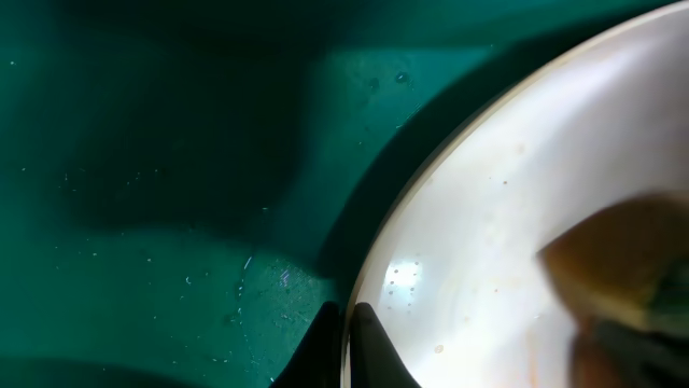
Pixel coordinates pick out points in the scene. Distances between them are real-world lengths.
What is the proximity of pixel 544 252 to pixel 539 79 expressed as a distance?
56 mm

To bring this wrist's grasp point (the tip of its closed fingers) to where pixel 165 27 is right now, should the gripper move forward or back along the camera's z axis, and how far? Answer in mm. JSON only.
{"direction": "back", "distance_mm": 18}

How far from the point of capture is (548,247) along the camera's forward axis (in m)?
0.11

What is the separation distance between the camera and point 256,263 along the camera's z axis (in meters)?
0.10

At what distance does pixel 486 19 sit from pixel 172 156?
0.280 feet

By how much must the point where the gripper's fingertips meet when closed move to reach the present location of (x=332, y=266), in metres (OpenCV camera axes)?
(-0.003, -0.012, 0.010)

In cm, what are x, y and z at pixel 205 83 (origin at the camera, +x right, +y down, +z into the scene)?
(-3.4, -2.6, 8.2)

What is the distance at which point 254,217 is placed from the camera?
3.80 inches

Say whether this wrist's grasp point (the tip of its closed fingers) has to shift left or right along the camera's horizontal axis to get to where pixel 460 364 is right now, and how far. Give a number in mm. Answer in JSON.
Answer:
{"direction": "right", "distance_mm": 41}

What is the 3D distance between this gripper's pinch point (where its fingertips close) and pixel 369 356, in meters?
0.03

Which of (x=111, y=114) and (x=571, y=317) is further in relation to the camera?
(x=571, y=317)

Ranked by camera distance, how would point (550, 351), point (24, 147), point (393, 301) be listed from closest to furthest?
point (24, 147), point (393, 301), point (550, 351)

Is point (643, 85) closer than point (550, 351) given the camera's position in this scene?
Yes

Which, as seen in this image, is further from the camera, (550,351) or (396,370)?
(550,351)

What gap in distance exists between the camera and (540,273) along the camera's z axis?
11.7 centimetres

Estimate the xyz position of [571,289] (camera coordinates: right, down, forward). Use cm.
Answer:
(7.8, 3.3, 12.1)

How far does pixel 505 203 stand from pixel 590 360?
0.280 feet

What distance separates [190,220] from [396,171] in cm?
5.8

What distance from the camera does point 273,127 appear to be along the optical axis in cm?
8.8

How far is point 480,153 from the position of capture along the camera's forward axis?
96 mm

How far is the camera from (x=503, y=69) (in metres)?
0.09

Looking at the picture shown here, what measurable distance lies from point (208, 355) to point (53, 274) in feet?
0.16

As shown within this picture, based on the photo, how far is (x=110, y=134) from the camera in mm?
83

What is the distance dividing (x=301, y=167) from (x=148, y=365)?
0.08 m

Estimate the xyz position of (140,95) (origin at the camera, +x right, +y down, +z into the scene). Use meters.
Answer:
(-0.048, -0.023, 0.081)

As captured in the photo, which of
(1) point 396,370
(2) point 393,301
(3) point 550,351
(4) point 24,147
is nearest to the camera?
(1) point 396,370

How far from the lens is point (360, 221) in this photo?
0.332 feet
